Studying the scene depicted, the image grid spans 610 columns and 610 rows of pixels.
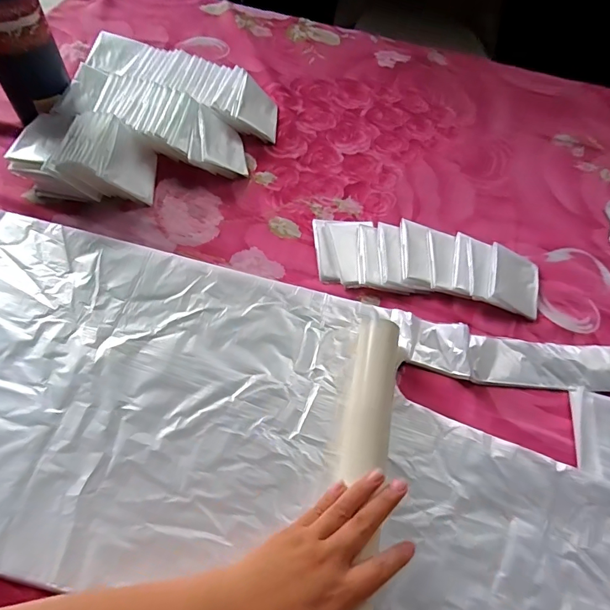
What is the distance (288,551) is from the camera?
0.289 m

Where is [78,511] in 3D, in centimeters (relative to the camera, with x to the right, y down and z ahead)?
(-18.1, 16.5, 33.2)

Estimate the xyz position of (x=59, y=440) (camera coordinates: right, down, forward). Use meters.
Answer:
(-0.211, 0.116, 0.358)

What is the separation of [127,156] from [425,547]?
19.73 inches

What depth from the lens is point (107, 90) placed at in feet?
1.682

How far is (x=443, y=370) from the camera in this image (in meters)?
0.426

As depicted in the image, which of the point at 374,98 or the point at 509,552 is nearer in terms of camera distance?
the point at 509,552

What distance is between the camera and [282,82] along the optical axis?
63.0cm

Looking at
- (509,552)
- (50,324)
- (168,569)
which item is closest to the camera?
(168,569)

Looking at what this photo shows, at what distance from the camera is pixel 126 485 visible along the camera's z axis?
348mm

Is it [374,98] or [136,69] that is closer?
[136,69]

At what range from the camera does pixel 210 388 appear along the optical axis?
397mm

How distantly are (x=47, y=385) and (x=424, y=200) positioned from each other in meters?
0.476

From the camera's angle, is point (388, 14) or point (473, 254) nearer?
point (473, 254)

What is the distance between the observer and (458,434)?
1.296ft

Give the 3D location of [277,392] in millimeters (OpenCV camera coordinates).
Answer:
(-26, 84, 399)

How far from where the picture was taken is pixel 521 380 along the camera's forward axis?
0.431m

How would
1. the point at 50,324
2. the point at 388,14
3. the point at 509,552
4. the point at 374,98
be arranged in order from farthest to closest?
the point at 388,14
the point at 374,98
the point at 50,324
the point at 509,552

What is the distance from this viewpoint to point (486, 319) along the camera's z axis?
1.534ft

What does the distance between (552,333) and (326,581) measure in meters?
0.356

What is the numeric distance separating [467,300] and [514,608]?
28.6 cm

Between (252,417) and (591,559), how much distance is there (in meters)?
0.311

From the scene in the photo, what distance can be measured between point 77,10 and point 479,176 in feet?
2.209
